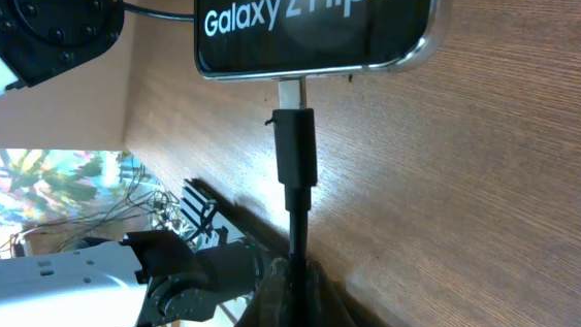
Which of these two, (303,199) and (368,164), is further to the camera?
(368,164)

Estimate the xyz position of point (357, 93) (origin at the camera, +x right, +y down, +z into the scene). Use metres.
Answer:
(0.066, -0.069, 0.325)

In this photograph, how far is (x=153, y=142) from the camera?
2.242 ft

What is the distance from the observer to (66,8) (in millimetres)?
167

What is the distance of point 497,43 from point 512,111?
0.05m

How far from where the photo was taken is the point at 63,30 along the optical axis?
170 mm

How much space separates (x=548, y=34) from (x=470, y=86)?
0.06m

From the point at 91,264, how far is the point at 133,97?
0.55 meters

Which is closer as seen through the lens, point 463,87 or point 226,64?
point 226,64

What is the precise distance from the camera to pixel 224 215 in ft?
1.49

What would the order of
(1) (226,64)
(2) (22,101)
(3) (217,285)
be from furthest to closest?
(2) (22,101)
(3) (217,285)
(1) (226,64)

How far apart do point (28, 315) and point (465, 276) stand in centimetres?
32.3

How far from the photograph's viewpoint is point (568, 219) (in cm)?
21.0

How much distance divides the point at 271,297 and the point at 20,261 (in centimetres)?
28.7

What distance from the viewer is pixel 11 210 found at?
90.68 inches

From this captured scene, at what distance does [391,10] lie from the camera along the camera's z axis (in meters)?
0.05

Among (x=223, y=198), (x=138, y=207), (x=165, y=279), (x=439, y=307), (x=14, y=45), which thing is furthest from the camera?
(x=138, y=207)

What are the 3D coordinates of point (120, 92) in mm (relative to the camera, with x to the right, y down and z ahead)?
(-394, -165, 781)

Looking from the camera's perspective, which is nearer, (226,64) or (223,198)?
(226,64)

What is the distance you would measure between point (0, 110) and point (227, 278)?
0.64 m

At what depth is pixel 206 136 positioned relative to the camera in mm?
529

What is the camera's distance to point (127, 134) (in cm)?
78.6

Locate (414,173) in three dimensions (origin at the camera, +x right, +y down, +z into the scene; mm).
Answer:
(107, 9, 285)
